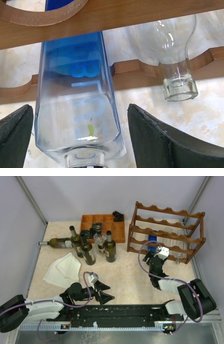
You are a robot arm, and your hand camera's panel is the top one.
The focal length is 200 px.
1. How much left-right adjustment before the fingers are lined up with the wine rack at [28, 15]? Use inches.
Left 1.4 inches.
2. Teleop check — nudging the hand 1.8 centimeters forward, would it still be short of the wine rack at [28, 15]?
Yes.
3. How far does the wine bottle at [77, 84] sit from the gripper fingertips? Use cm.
1.9 centimeters.
